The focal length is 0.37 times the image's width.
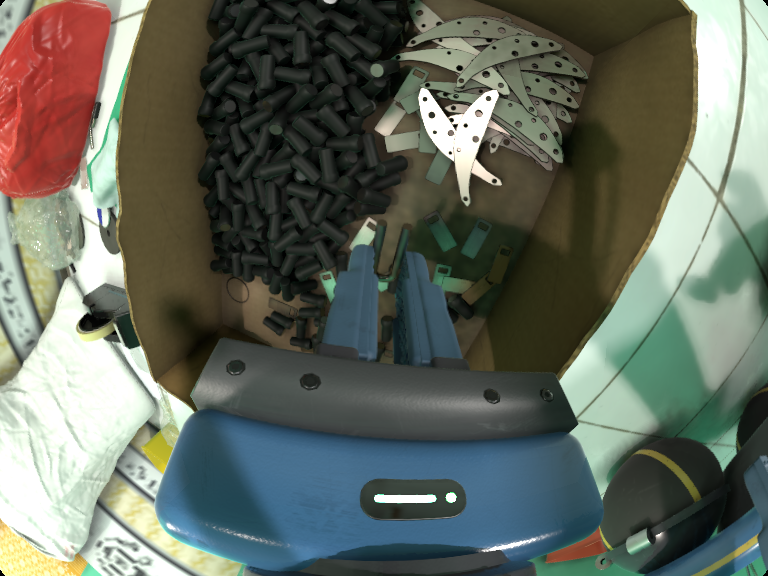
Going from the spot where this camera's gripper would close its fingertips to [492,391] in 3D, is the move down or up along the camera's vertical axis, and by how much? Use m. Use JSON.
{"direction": "down", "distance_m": 0.035}

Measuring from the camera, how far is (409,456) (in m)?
0.05

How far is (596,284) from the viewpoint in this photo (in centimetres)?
10.2

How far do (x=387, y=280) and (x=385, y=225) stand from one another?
4.0 centimetres

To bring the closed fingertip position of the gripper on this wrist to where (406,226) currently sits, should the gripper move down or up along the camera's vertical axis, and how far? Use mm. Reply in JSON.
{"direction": "up", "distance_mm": 20}

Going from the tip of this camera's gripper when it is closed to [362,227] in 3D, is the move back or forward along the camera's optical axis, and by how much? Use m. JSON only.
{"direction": "forward", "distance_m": 0.054}

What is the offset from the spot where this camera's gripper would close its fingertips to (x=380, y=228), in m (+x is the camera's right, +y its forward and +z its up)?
(-0.002, -0.023, 0.018)

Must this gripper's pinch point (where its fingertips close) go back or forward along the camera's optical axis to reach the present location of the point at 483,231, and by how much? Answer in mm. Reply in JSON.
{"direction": "forward", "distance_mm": 40}

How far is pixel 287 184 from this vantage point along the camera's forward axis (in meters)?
0.18

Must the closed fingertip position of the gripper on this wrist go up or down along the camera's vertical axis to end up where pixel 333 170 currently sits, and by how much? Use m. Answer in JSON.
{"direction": "up", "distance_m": 0.064}

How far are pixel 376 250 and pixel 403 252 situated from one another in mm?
14

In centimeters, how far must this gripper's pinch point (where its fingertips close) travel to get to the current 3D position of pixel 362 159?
7.6

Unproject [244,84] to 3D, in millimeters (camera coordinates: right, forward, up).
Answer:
(-87, 133, 127)

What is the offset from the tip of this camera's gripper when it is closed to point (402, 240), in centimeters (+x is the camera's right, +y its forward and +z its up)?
(0.8, -1.7, 1.4)

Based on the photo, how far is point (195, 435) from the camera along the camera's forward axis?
41mm

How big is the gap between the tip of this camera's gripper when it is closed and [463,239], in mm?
78

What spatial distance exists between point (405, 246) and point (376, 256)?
0.02 metres

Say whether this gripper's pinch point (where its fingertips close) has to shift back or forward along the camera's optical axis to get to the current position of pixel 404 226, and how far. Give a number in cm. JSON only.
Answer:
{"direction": "back", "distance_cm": 2.2}

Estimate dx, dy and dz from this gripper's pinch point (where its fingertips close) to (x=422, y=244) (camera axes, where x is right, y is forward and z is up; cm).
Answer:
(2.8, 5.4, 2.3)

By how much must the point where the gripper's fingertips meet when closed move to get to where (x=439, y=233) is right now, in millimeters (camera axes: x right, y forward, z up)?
(39, 47, 30)
